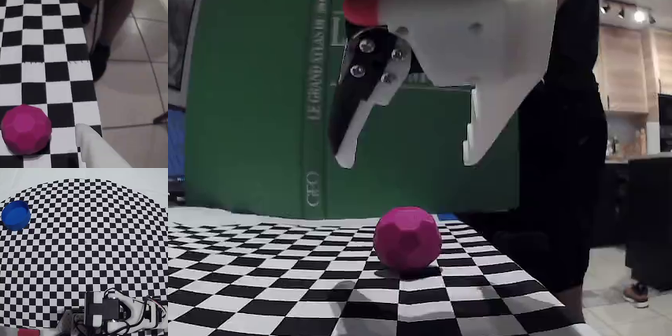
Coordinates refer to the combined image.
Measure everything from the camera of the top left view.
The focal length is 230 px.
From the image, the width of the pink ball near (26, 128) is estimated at 33 mm.
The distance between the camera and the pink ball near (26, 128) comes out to 135 mm.
